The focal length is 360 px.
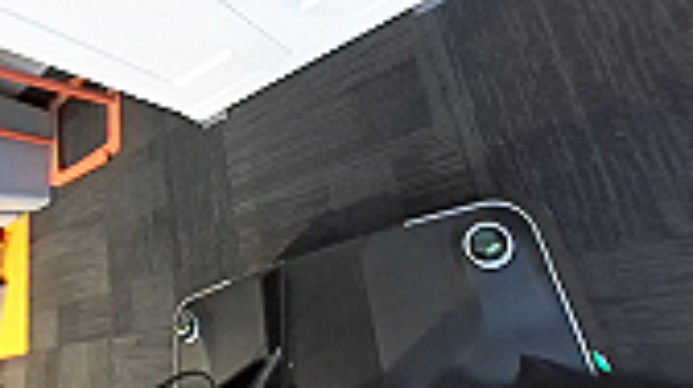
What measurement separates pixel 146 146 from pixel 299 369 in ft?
3.35

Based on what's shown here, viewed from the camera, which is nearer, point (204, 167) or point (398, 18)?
point (398, 18)

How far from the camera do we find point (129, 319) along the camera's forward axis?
1186 millimetres

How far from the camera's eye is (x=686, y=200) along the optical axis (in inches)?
22.49

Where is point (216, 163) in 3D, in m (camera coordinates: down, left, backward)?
(-0.103, 0.360, -1.080)

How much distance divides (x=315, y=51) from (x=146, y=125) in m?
0.72

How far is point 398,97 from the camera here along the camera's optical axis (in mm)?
826

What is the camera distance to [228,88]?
0.99m

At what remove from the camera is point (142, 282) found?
117.8 cm

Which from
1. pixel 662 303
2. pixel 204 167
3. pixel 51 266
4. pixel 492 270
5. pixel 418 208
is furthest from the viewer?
pixel 51 266

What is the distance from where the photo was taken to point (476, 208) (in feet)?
1.51

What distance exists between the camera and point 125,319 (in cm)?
119.6

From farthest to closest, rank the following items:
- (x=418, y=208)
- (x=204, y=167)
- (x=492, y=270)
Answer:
(x=204, y=167) → (x=418, y=208) → (x=492, y=270)

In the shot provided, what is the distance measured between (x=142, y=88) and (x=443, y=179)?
777 millimetres

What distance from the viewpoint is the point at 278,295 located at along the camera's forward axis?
626 millimetres

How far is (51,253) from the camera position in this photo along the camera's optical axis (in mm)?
1472

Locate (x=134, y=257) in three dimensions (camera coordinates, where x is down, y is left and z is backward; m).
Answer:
(0.206, 0.685, -1.215)

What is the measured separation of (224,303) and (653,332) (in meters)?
0.71

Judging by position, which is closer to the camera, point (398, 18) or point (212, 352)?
point (212, 352)

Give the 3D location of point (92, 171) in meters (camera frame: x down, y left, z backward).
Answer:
(-0.101, 0.951, -1.397)

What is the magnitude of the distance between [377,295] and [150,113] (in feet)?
3.71

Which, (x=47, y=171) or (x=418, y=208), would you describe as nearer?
(x=418, y=208)

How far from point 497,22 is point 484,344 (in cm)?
64.3
